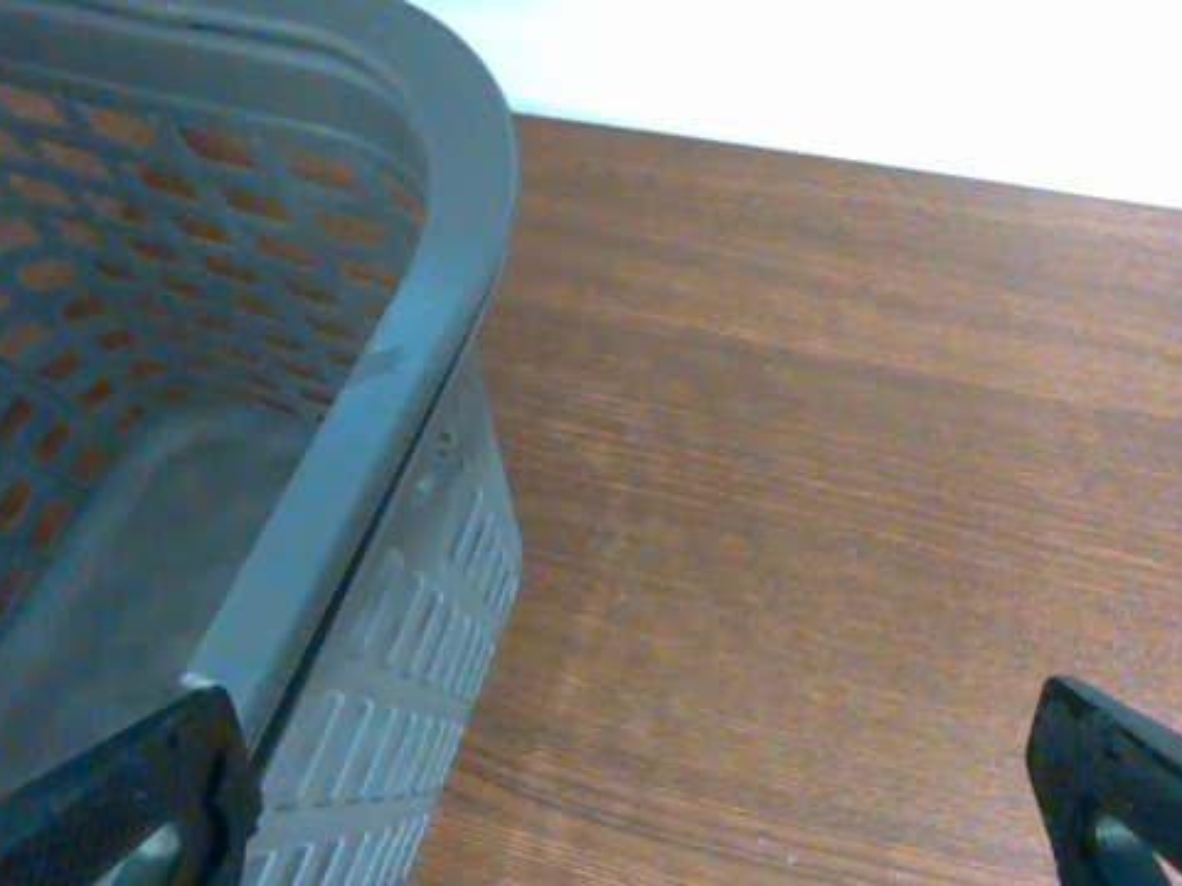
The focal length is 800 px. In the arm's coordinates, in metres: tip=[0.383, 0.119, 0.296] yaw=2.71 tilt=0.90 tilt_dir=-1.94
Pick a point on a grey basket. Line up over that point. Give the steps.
Grey basket: pixel (183, 198)
Where the gripper would land: (686, 800)
Error right in the picture ≈ -0.166 m
Error up in the picture ≈ 0.184 m
Picture right, in the arm's axes = (cos(yaw), sin(yaw)) = (cos(2.71), sin(2.71)) = (-0.908, 0.418)
Picture up, in the arm's axes = (-sin(yaw), cos(yaw)) = (-0.418, -0.908)
Move = error right * picture right + error up * picture up = -0.166 * (-0.908, 0.418) + 0.184 * (-0.418, -0.908) = (0.074, -0.236) m
Goal = tip + move = (0.383, 0.119) + (0.074, -0.236) = (0.457, -0.117) m
Length of the move = sqrt(0.074^2 + (-0.236)^2) = 0.247 m
Lined up already (within 0.02 m)? 0.247 >= 0.02, so no
